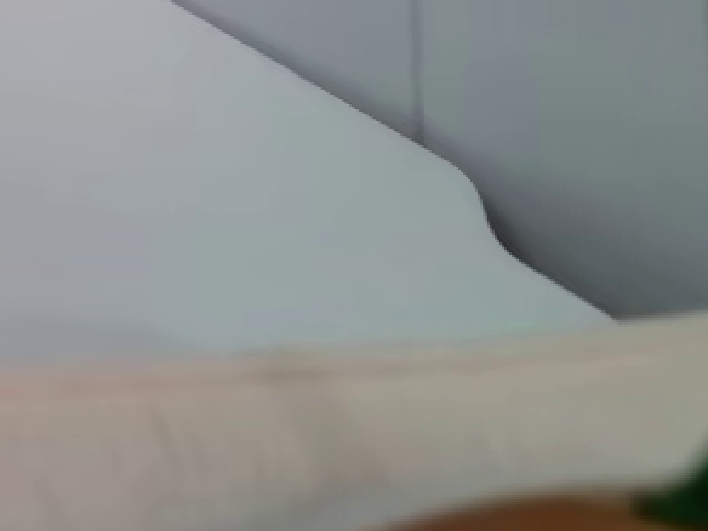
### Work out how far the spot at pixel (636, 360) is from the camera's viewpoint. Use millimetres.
The camera is 431 millimetres from the spot at pixel (636, 360).

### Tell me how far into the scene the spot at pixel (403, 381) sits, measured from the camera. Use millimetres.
The camera is 440 millimetres from the spot at pixel (403, 381).

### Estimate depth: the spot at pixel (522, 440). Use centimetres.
I'd say 41.2 centimetres.

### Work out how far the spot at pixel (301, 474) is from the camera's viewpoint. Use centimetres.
Maybe 41.1 centimetres.

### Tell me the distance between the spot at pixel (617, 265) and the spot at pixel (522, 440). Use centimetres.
Estimated: 13.2 centimetres.

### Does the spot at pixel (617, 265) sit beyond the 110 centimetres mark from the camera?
No.

